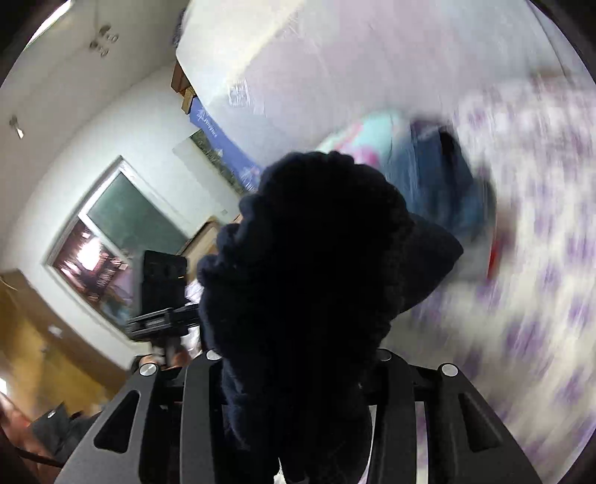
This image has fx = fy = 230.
**Question:** how far is the spot at pixel (357, 86) from the spot at pixel (438, 83) in real life
**Answer:** About 27.5 centimeters

**Question:** Of the spot at pixel (438, 83) and the spot at pixel (260, 139), which lies nearer to the camera?
**Answer:** The spot at pixel (438, 83)

**Question:** depth from camera for the spot at pixel (142, 299)
**Answer:** About 21.4 centimeters

